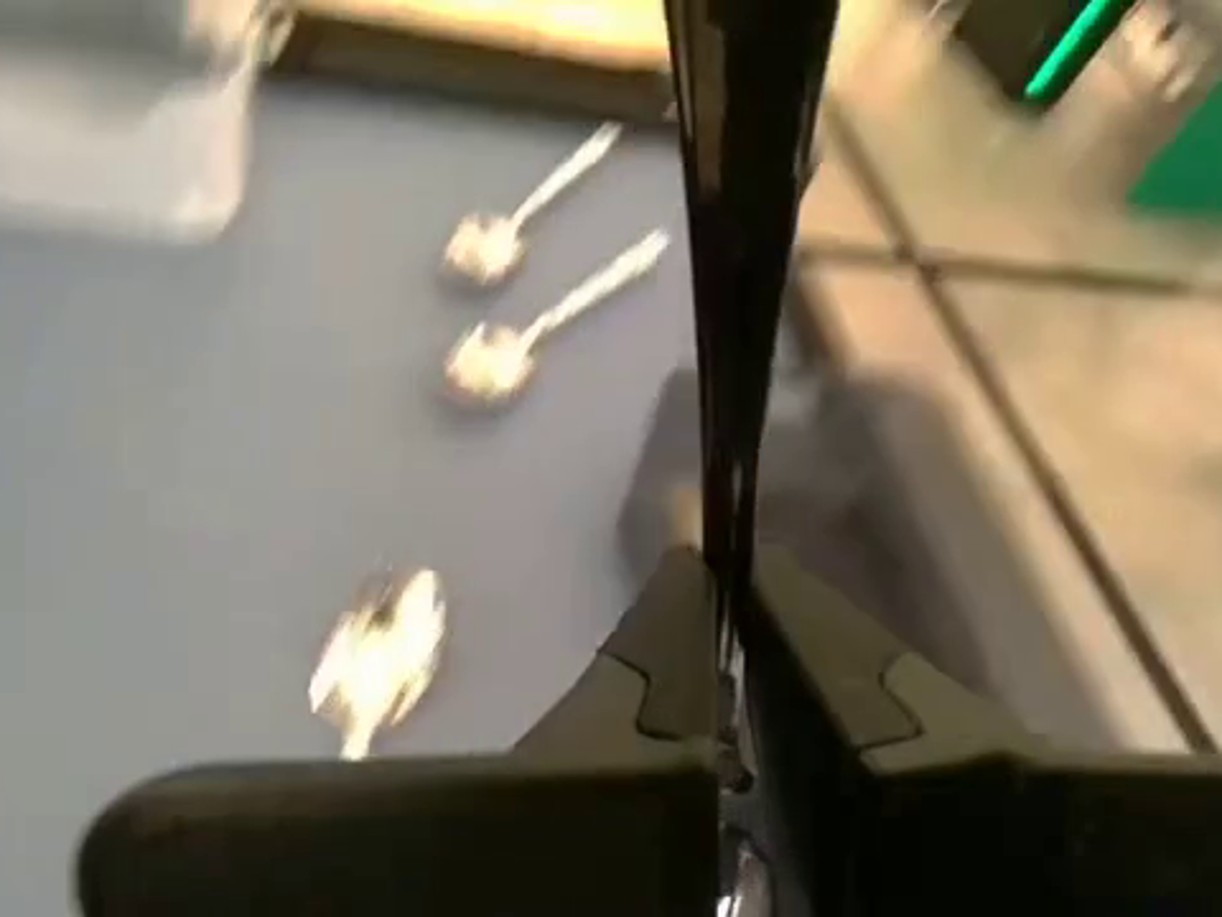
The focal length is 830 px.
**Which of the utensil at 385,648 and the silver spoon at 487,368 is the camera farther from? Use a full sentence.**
Given the utensil at 385,648 and the silver spoon at 487,368, the farther one from the lens is the silver spoon.

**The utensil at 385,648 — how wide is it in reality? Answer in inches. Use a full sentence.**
The width across the utensil at 385,648 works out to 1.5in.

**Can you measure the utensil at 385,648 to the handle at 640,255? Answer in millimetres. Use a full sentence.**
The utensil at 385,648 and the handle at 640,255 sit about 272mm from each other.

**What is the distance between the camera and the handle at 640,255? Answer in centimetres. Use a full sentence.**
The handle at 640,255 lies at roughly 47.7cm from the camera.

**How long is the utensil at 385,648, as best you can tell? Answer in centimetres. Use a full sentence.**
Based on the photo, the length of the utensil at 385,648 is estimated at 6.6cm.

